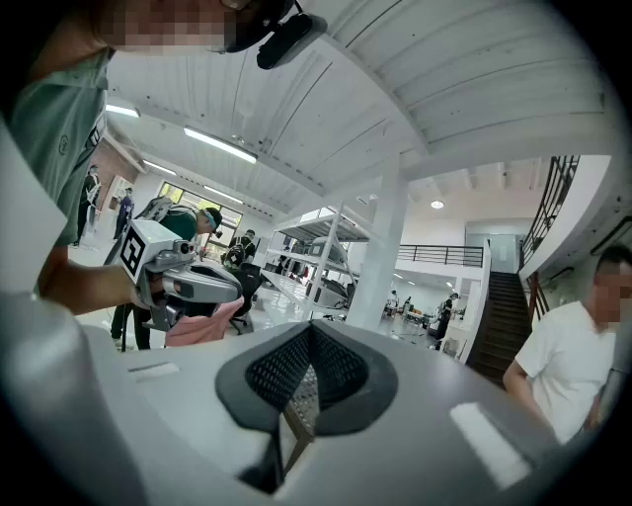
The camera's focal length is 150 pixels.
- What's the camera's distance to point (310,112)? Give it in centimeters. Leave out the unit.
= 134
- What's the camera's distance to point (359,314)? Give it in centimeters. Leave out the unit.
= 129
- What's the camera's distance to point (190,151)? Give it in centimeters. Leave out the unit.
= 251
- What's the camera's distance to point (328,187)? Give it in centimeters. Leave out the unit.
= 283
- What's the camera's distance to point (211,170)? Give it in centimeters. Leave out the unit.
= 324
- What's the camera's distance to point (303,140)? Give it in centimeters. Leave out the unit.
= 182
